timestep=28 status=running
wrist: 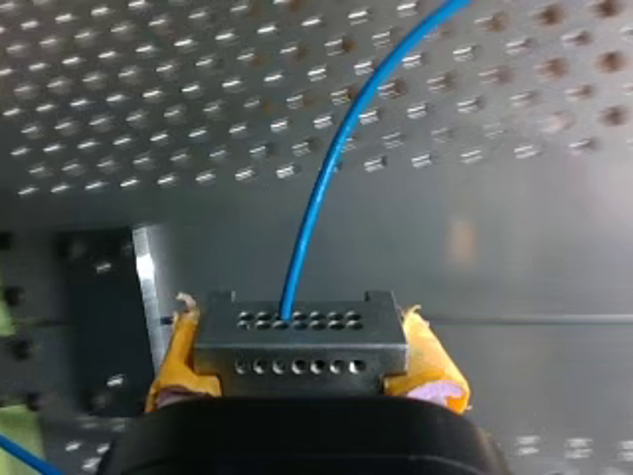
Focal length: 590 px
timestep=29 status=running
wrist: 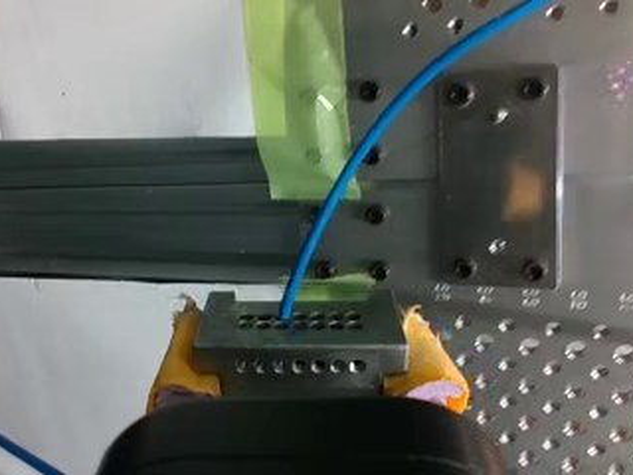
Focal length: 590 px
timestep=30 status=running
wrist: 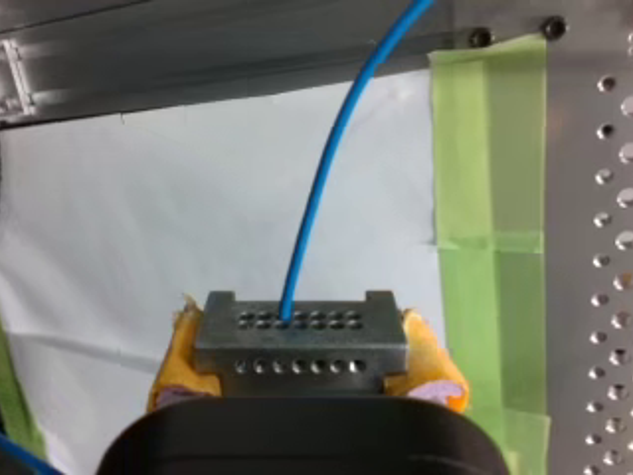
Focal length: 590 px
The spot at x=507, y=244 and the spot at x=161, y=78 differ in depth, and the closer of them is the spot at x=507, y=244.
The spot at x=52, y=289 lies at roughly 452 millimeters from the camera.
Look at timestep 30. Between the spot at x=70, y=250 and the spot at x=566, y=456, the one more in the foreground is the spot at x=566, y=456.
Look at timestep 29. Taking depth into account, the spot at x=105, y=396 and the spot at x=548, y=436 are 281 millimeters apart.
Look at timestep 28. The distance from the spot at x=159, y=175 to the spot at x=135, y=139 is 20 millimeters.
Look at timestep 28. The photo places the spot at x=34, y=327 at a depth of 312 millimeters.
